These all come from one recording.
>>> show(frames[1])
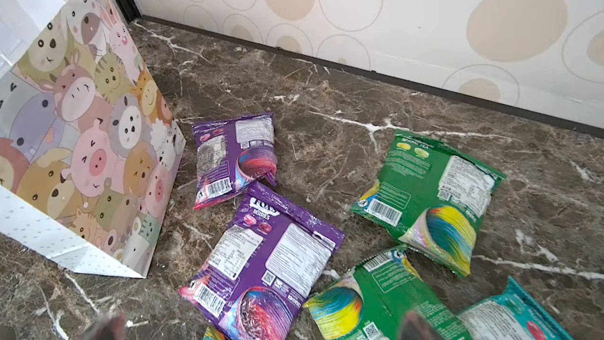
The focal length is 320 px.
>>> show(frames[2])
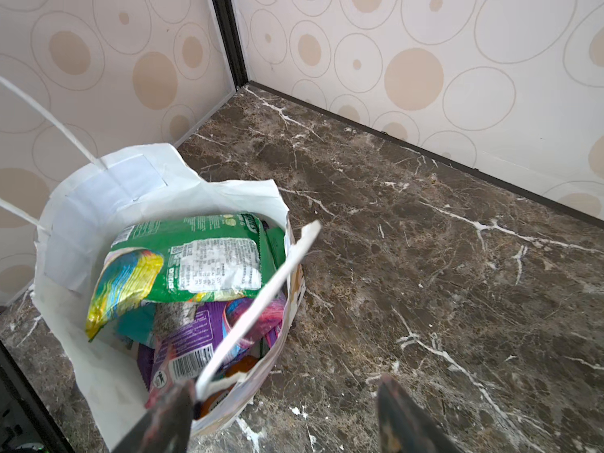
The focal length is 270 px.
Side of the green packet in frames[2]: left.
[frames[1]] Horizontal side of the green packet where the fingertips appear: left
